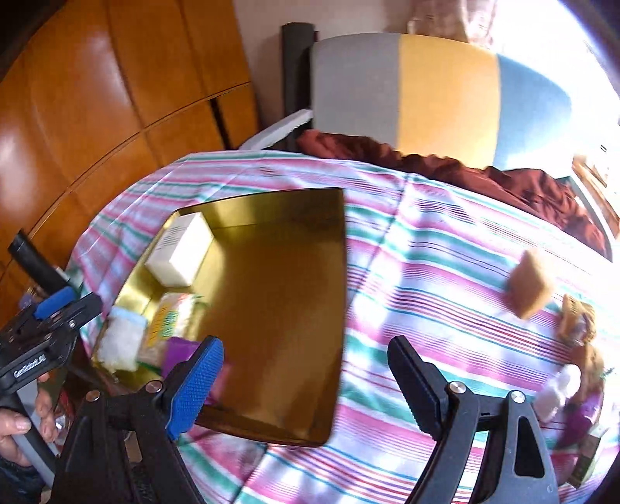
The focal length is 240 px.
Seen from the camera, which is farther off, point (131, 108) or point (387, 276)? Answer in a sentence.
Out of point (131, 108) and point (387, 276), the one further from the camera is point (131, 108).
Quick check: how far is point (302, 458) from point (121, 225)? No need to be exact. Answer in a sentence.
A straight line from point (302, 458) to point (121, 225) would be 627 mm long.
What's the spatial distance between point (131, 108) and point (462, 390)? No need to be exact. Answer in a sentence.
In the real scene, point (131, 108) and point (462, 390) are separated by 1120 mm, point to point.
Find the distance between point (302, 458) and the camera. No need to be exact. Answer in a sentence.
The estimated depth of point (302, 458) from the camera is 148 mm.
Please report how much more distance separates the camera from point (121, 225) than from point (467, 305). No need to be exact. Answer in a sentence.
The depth offset of point (121, 225) relative to point (467, 305) is 257 mm.
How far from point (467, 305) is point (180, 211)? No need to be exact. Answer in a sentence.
The distance separating point (180, 211) and point (467, 305) is roughly 422 mm.
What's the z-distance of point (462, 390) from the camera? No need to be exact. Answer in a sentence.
The distance from the camera to point (462, 390) comes out to 63 mm.
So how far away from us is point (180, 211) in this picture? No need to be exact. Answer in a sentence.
Judging by eye, point (180, 211) is 341 mm from the camera.
